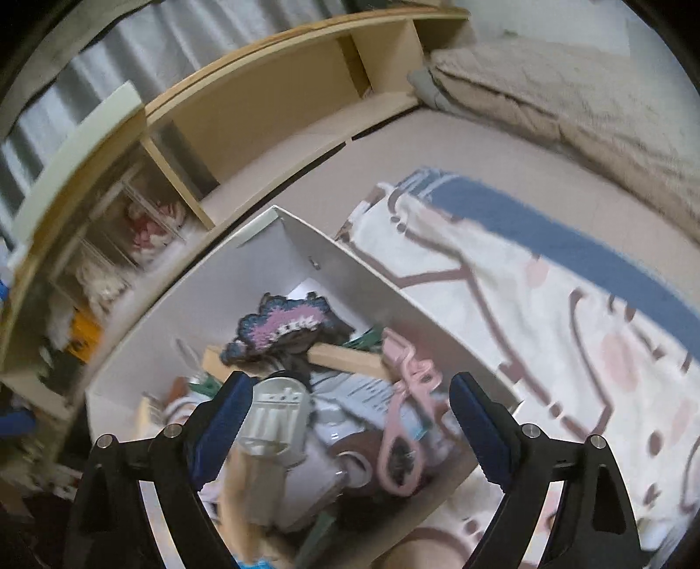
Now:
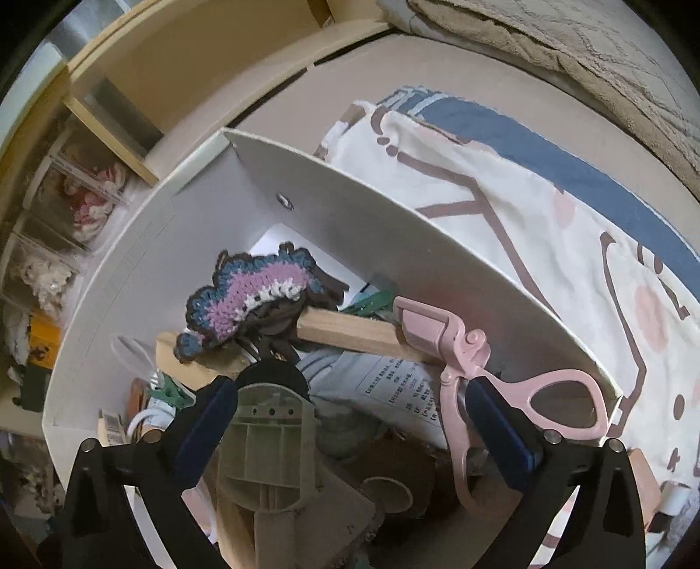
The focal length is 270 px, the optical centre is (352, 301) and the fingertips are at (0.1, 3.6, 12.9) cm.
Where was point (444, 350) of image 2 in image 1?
[399, 368]
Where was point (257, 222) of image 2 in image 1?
[293, 275]
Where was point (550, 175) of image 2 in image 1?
[531, 244]
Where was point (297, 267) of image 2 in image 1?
[317, 309]
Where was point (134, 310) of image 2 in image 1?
[193, 322]
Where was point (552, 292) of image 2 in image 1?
[517, 341]
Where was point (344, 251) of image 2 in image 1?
[353, 303]
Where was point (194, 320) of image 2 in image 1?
[242, 334]
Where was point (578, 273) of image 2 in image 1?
[543, 325]
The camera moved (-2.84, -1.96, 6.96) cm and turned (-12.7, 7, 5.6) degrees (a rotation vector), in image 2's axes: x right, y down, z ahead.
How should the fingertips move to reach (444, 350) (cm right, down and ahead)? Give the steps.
In image 1: (399, 368)
Lens distortion: small
Corrected for the turn = (399, 368) rotated by (12.7, -7, -5.6) degrees = (368, 303)
Parallax in x = 368 - 444 = -76 px
Pixels from centre = 368 - 352 = 16 px
Depth = (focal length * move right - pixels from centre * move ahead) / parallax = (270 * (-2.84) - 16 * 6.96) / (-76) = (-766.8 - 111.36) / (-76) = -878.16 / (-76) = 11.6 cm
Right of the camera: about 4.1 cm
Down from the camera: about 2.2 cm
From the fingertips = (right, down, depth) - fingertips = (4.1, 2.2, 11.6) - (0.1, 3.6, 12.9) = (4.0, -1.4, -1.3) cm
Between the fingers? maybe
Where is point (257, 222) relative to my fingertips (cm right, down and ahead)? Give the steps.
In image 1: (293, 275)
Lens distortion: small
Corrected for the turn = (293, 275) rotated by (12.7, -7, -5.6) degrees = (248, 218)
Parallax in x = 248 - 257 = -9 px, too small to triangulate
Depth by eye: about 21.8 cm
Right of the camera: about -8.4 cm
Down from the camera: about -6.8 cm
From the fingertips = (right, down, depth) - fingertips = (-8.4, -6.8, 21.8) - (0.1, 3.6, 12.9) = (-8.5, -10.4, 8.9) cm
Between the fingers? no
